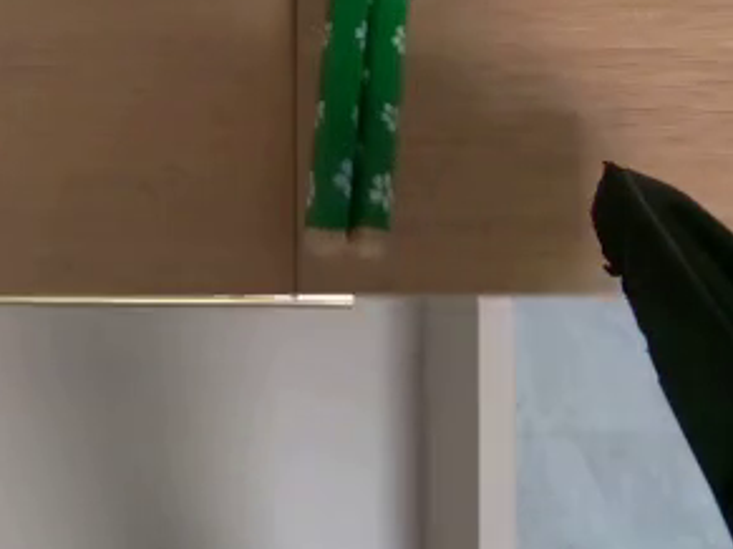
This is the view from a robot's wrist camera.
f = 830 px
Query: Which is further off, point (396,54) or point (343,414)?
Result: point (343,414)
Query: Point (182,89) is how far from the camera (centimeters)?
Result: 15.2
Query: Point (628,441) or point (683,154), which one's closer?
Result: point (683,154)
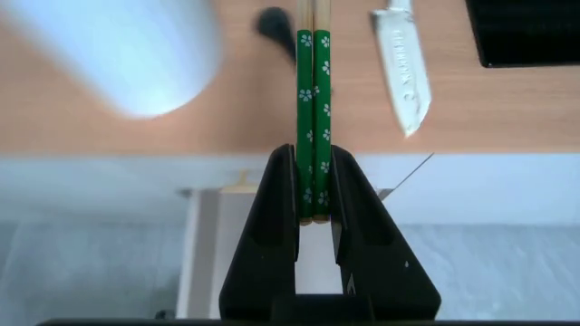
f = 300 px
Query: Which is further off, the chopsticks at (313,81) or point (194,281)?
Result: point (194,281)
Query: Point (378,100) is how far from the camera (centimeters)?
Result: 33.2
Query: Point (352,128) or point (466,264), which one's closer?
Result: point (352,128)
